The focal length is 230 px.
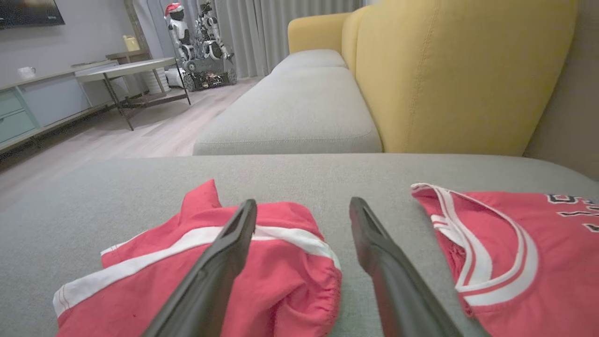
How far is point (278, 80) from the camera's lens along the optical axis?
1151mm

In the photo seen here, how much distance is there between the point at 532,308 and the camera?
0.556 feet

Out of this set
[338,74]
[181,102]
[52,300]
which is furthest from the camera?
[181,102]

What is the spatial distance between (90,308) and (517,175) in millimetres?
568

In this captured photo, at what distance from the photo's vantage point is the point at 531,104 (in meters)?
0.461

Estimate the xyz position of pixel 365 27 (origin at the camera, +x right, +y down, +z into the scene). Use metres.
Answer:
(0.311, -0.763, 1.081)

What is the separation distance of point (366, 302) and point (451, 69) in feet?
1.578

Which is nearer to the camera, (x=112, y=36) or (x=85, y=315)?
(x=85, y=315)

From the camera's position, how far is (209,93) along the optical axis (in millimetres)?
2846

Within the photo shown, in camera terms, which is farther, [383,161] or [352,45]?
[352,45]

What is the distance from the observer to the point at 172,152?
1.461 m

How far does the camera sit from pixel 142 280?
18.7 cm

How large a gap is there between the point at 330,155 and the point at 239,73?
3.780m

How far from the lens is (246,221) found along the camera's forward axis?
9.6 centimetres

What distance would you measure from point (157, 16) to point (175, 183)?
4282mm

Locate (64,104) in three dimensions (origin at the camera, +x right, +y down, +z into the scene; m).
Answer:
(-2.030, -0.718, 1.890)

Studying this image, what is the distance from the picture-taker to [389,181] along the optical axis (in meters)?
0.348

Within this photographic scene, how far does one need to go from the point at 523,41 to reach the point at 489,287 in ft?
1.612

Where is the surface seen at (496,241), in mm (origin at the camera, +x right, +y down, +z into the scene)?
(184, 50, 210)

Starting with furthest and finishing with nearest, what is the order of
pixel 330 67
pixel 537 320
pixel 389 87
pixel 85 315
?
pixel 330 67
pixel 389 87
pixel 85 315
pixel 537 320

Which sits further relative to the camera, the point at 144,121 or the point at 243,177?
the point at 144,121

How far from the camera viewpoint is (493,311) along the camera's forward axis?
173 mm

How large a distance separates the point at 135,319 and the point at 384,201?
291 mm
